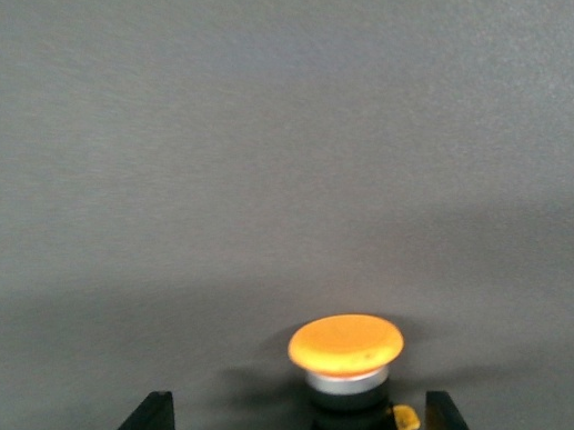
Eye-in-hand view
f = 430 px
<question>If I'm looking through this camera, how far away is the orange button (centimeters)? Format: JSON</question>
<answer>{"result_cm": 15.0}</answer>
